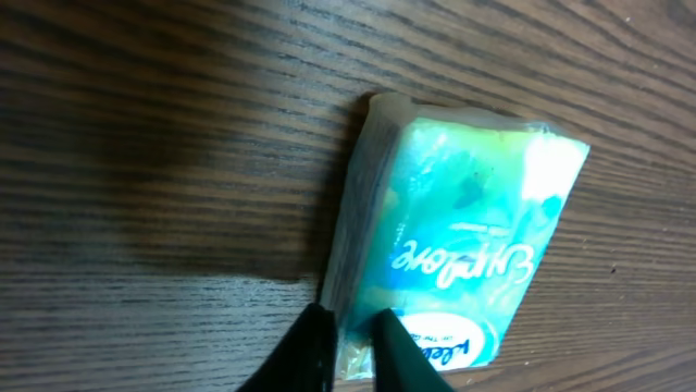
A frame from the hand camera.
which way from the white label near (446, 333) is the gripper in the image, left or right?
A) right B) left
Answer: B) left
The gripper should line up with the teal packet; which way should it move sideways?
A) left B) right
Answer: B) right
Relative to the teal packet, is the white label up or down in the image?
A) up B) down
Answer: B) down
